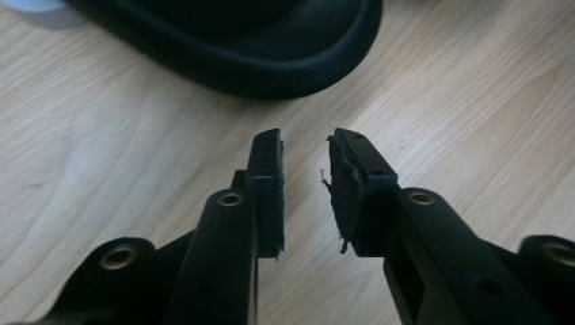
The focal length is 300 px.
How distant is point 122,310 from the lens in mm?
50

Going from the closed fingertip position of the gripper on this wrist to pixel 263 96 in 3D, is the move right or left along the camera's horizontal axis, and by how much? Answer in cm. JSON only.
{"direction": "left", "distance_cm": 2.0}

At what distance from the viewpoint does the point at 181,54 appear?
11.9cm

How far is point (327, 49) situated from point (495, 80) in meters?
0.089

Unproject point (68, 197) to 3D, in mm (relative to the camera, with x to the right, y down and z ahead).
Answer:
(-88, 14, 117)

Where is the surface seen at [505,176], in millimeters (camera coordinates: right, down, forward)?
(105, 7, 141)

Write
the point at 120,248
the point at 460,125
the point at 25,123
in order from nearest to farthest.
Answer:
the point at 120,248 → the point at 25,123 → the point at 460,125

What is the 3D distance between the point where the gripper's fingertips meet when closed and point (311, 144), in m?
0.022

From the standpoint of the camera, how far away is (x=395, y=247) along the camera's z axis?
7.7 centimetres

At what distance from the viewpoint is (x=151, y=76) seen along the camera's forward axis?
0.126m

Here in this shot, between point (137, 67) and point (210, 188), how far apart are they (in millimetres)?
61

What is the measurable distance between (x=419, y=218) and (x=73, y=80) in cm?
14.0

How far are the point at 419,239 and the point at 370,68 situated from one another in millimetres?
98

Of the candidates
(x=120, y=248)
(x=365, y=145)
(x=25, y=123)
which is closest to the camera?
(x=120, y=248)

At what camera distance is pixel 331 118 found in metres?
0.134

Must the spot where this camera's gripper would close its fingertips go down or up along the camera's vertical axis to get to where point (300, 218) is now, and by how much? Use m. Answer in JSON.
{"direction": "down", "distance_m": 0.022}

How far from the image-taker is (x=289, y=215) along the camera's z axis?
12.7 centimetres

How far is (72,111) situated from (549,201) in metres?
0.222

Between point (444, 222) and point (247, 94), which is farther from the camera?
point (247, 94)

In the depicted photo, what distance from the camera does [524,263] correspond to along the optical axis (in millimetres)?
61

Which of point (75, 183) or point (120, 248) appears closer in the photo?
point (120, 248)

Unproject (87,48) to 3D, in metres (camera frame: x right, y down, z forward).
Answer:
(-0.085, -0.049, 0.124)

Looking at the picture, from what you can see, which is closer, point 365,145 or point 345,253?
point 365,145

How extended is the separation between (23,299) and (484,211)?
0.198 metres

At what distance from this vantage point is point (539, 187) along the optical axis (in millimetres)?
143

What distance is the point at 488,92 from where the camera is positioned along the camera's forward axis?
0.475 feet

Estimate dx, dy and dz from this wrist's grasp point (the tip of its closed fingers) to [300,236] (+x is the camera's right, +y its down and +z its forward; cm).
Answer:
(-0.4, 3.0, 1.5)
